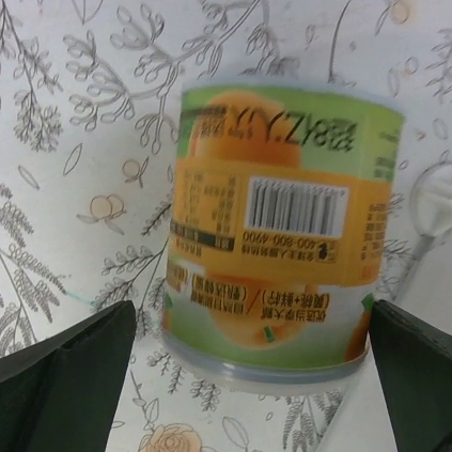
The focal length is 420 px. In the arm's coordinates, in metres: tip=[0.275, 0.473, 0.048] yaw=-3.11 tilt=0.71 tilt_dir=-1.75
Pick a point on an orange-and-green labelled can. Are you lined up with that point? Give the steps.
Orange-and-green labelled can: pixel (277, 224)
Spot straight below the gripper: (252, 308)
Offset right in the picture ≈ 0.002 m
Offset up in the picture ≈ 0.033 m
Picture right, in the arm's axes = (cos(yaw), sin(yaw)) = (cos(-3.11), sin(-3.11)) = (-1.000, -0.032)
Picture up, in the arm's axes = (-sin(yaw), cos(yaw)) = (0.032, -1.000)
Move = offset right × picture right + offset up × picture up = 0.002 × (-1.000, -0.032) + 0.033 × (0.032, -1.000) = (-0.001, -0.033) m
Target = tip + move = (0.275, 0.473) + (-0.001, -0.033) = (0.274, 0.440) m
Distance to move = √((-0.001)² + (-0.033)²) = 0.033 m
Lined up (within 0.02 m)? 0.033 ≥ 0.02, so no
